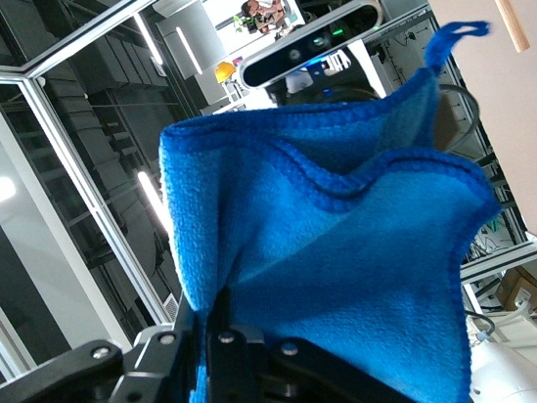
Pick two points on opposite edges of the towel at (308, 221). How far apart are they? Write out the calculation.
Actual span ≈ 11.9 cm
Endpoints: (172, 229), (498, 210)
Span in the image = √((498 − 172)² + (229 − 210)²) = 327 px
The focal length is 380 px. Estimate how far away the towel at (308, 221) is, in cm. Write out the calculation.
Depth = focal length × actual span / span in the image = 380 × 11.9 / 327 = 13.8 cm
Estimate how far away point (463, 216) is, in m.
0.140
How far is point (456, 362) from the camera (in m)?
0.136
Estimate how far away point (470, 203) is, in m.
0.139
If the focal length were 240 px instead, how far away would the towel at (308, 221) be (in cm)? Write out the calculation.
Depth = focal length × actual span / span in the image = 240 × 11.9 / 327 = 8.7 cm
